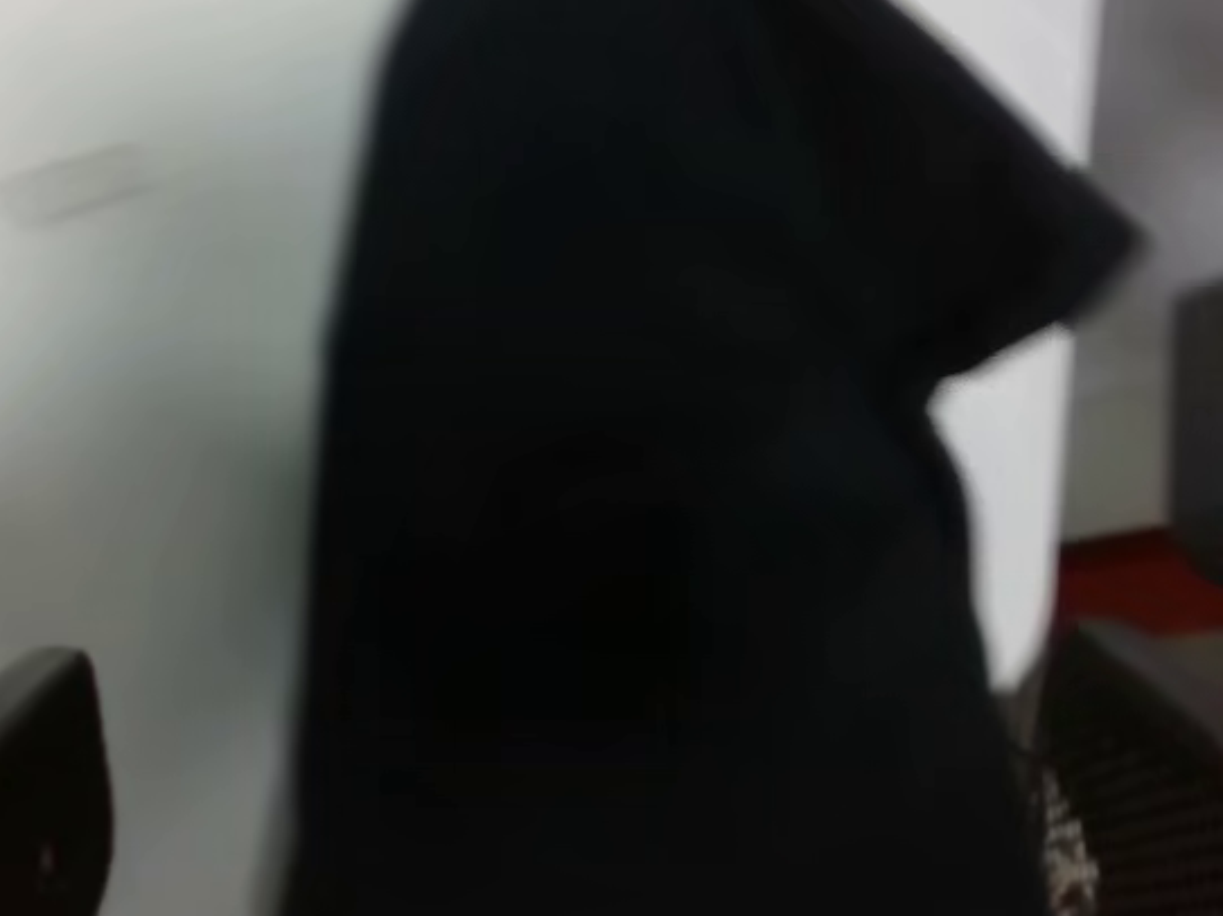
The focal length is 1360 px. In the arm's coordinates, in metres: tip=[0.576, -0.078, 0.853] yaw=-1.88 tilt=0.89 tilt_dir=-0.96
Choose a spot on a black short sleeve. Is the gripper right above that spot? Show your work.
Black short sleeve: at (682, 441)
Spot straight below the gripper: (38, 759)
Offset right in the image ≈ 0.108 m
Offset up in the image ≈ 0.061 m
Image right, in the arm's axes = (cos(yaw), sin(yaw)) = (cos(-1.88), sin(-1.88)) = (-0.304, -0.953)
Image up, in the arm's axes = (-sin(yaw), cos(yaw)) = (0.953, -0.304)
Move = offset right × image right + offset up × image up = 0.108 × (-0.304, -0.953) + 0.061 × (0.953, -0.304) = (0.025, -0.121) m
New position = tip + move = (0.576, -0.078) + (0.025, -0.121) = (0.601, -0.199) m
Distance to move = √(0.025² + (-0.121)²) = 0.124 m
Lined up (within 0.02 m)? 0.124 ≥ 0.02, so no
